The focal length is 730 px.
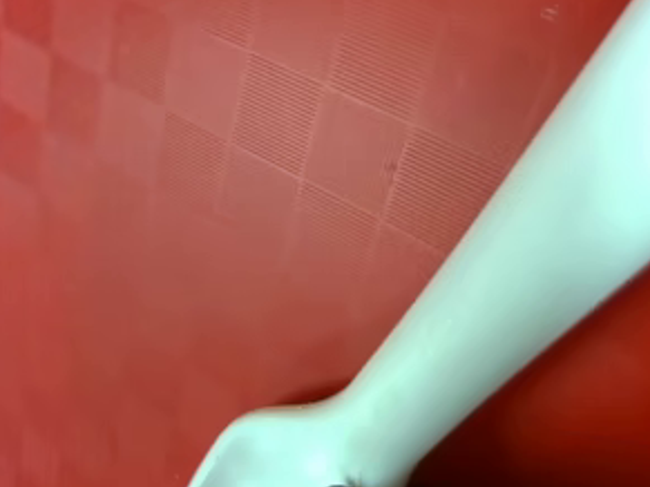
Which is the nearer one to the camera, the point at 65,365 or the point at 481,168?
the point at 481,168

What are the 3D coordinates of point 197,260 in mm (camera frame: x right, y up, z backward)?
(-19, -3, -110)

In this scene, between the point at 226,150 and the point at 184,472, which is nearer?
the point at 226,150

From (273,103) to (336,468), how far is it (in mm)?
49

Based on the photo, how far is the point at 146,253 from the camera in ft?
0.380

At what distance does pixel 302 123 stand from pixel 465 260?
0.090ft

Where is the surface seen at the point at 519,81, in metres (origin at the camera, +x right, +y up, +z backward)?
(0.021, 0.017, -0.075)

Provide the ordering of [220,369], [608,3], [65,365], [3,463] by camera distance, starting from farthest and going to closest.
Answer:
[3,463] → [65,365] → [220,369] → [608,3]

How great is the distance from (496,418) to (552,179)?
0.031m

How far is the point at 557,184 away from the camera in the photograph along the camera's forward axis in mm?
73

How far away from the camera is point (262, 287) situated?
0.104m

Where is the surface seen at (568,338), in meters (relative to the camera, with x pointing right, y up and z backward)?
(0.027, -0.011, -0.079)

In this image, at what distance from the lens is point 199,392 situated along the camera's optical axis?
117 millimetres

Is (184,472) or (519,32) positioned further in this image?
(184,472)

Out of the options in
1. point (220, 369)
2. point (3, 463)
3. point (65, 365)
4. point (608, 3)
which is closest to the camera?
point (608, 3)

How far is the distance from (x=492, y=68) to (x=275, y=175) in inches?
1.31

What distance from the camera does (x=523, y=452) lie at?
86 millimetres

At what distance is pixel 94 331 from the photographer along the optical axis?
0.423ft

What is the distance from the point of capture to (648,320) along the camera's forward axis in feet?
0.242

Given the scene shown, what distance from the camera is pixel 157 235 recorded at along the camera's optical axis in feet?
0.371

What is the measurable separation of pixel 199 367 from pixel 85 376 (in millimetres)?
30

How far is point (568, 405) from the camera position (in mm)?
81
